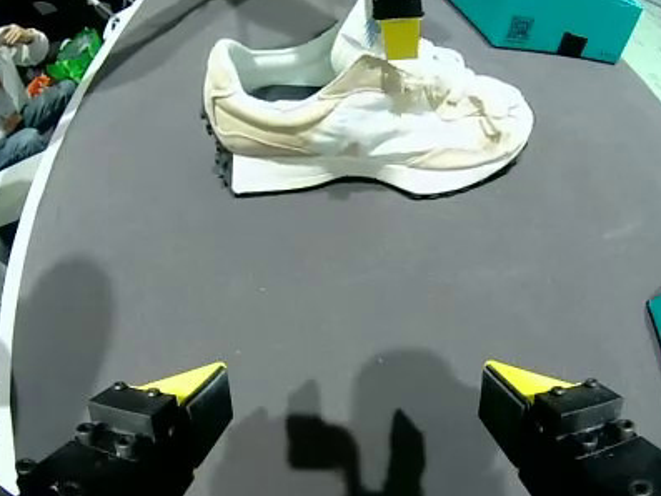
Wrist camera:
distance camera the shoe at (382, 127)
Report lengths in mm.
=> 238 mm
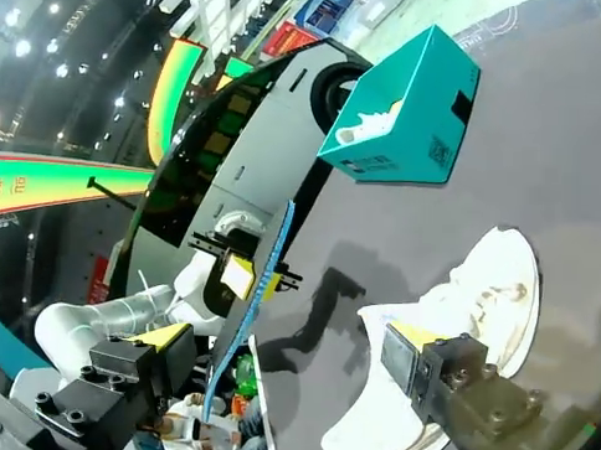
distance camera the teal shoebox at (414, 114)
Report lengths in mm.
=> 361 mm
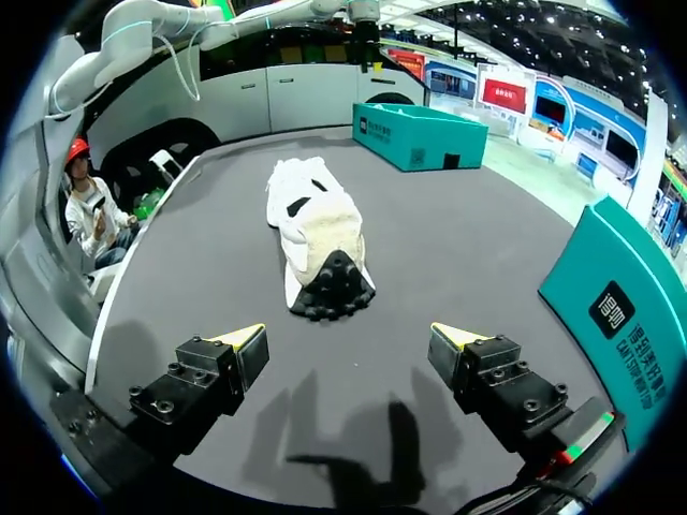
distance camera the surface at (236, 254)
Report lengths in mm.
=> 298 mm
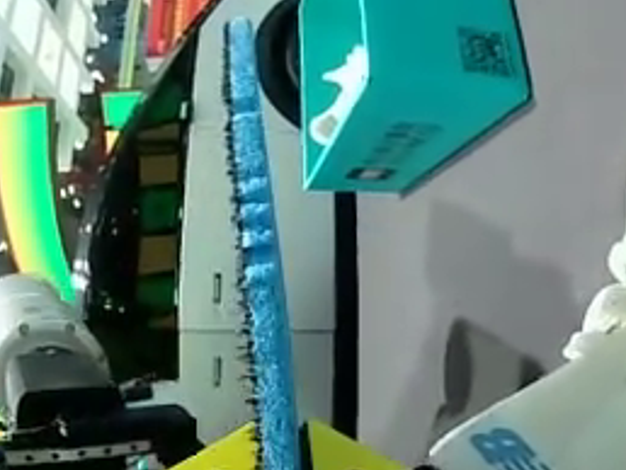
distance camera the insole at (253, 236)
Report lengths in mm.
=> 104 mm
